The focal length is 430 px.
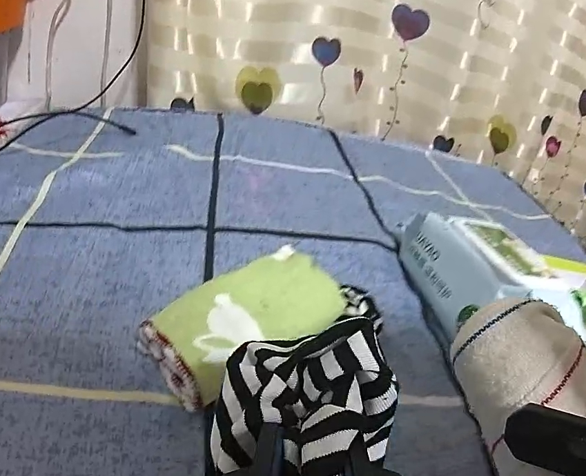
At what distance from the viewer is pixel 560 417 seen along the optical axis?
0.317ft

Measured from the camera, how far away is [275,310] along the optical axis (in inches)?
9.16

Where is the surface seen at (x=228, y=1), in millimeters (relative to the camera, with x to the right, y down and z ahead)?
(-93, -348, 544)

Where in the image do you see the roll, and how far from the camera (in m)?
(516, 363), 0.121 m

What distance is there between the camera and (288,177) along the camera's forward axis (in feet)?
1.507

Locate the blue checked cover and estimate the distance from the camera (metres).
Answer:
[33,349], 0.210 metres

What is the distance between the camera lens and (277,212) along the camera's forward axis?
0.386 meters

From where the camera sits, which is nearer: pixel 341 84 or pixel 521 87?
pixel 341 84

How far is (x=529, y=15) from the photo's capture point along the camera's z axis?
23.98 inches

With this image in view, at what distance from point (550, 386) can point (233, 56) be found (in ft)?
1.956

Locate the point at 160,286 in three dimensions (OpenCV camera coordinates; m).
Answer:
(-0.089, 0.030, 0.276)

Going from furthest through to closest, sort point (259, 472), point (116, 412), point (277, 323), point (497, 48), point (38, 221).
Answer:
point (497, 48) > point (38, 221) > point (277, 323) > point (116, 412) > point (259, 472)

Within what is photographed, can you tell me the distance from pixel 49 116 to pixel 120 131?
133 millimetres

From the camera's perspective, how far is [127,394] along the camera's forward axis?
20.1cm

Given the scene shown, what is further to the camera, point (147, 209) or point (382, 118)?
point (382, 118)

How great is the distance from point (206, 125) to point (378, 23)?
33.2cm

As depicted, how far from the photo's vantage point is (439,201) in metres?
0.508

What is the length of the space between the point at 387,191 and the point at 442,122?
311 mm

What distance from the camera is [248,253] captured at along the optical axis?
32.5 cm
